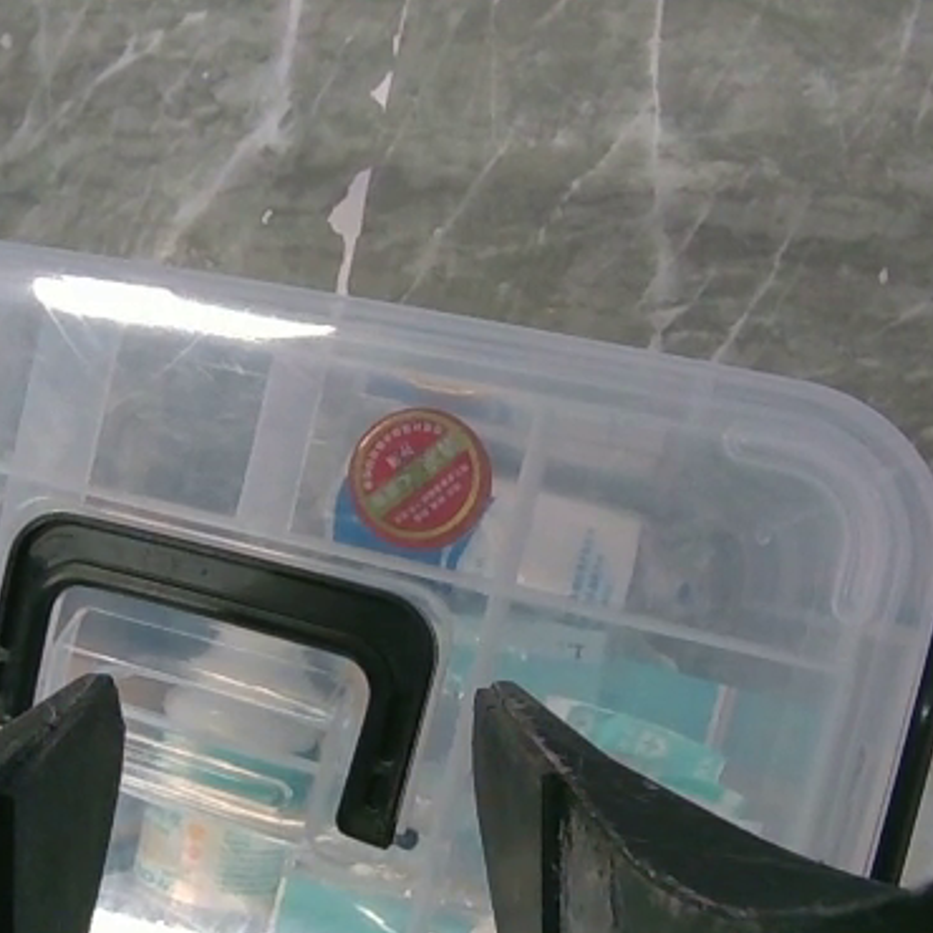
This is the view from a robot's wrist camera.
Question: Find the distance between the black side handle seen at <329, 614> and the camera.
Answer: About 16.0 centimetres.

Question: What lateral offset separates the black side handle seen at <329, 614> from the gripper's fingertips?
Answer: Right 0.2 centimetres.

